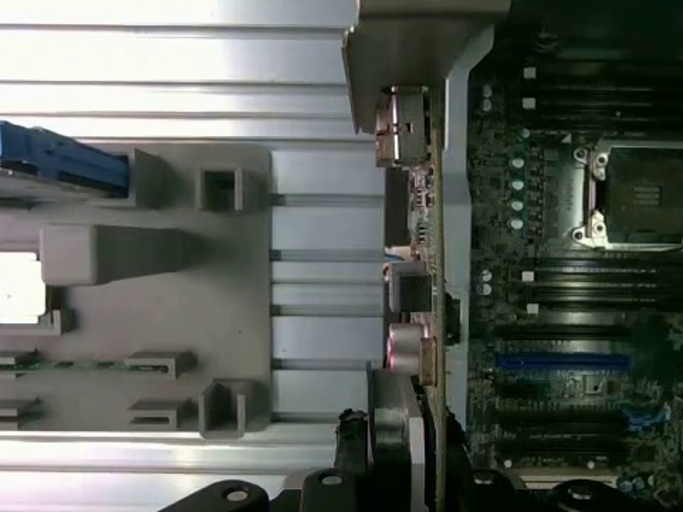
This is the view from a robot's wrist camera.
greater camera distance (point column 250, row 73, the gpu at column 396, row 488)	point column 250, row 73
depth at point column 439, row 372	125 mm
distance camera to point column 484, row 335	383 mm
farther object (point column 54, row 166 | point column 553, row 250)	point column 553, row 250
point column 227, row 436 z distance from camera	374 mm
